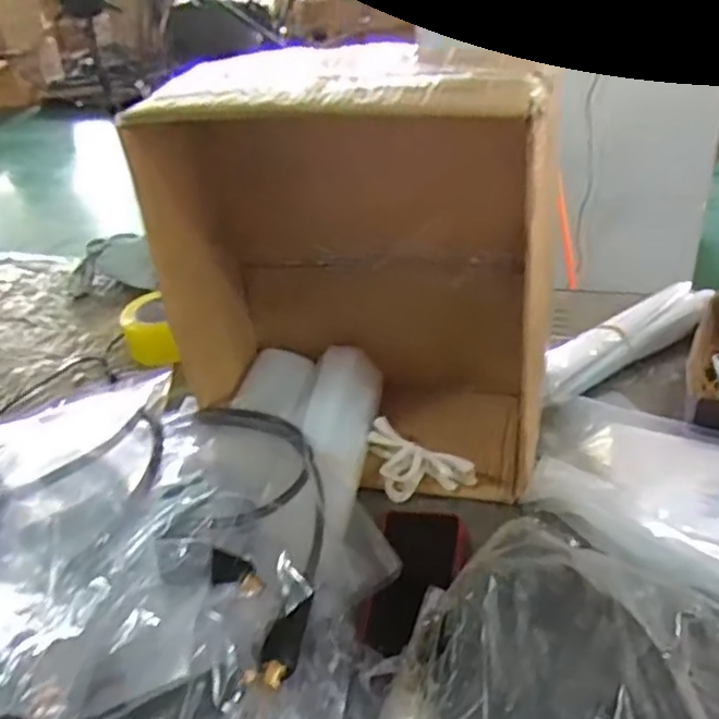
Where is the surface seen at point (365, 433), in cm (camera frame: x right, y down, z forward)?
(0.7, 8.0, 75.0)

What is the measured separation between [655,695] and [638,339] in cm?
47.8

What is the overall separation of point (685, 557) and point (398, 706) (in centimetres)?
26.5

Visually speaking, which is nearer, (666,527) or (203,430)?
(666,527)

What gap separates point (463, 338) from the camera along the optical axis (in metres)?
0.754

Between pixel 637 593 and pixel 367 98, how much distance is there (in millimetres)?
428

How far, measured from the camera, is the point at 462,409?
781 mm

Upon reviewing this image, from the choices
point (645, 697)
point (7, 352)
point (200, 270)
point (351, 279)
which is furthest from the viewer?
point (7, 352)

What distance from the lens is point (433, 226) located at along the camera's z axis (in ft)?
2.324

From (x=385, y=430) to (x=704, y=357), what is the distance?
0.382 meters

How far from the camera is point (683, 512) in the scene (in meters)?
0.610

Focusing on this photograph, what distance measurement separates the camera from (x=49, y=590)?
1.388 ft

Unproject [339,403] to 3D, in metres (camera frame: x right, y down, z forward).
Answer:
(-0.022, 0.048, 0.753)

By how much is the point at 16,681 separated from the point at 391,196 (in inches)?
21.06

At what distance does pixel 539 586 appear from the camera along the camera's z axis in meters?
0.533

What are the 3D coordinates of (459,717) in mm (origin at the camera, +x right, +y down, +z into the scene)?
(71, 254, 486)

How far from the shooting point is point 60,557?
456 millimetres

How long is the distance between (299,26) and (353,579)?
1.246 m

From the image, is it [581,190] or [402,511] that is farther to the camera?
[581,190]

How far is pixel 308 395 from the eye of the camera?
2.539 feet

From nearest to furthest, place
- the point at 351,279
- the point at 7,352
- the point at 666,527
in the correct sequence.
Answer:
the point at 666,527, the point at 351,279, the point at 7,352

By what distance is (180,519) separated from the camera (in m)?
0.493

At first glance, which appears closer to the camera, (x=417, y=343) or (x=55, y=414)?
(x=55, y=414)
